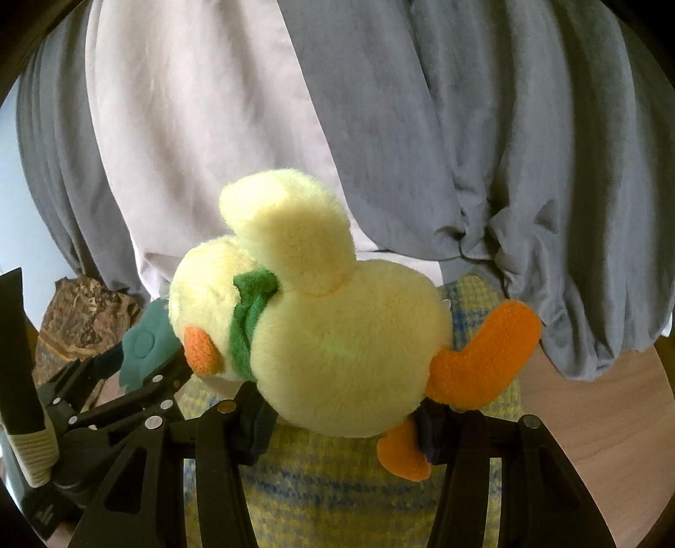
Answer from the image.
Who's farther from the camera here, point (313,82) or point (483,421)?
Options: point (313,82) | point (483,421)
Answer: point (313,82)
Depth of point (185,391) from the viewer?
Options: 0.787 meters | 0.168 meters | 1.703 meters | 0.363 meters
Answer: 0.363 meters
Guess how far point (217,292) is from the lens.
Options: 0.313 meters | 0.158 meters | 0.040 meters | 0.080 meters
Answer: 0.080 meters
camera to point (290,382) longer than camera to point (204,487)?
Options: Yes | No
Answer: Yes
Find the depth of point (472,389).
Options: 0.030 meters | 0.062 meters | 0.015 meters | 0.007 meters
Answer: 0.062 meters
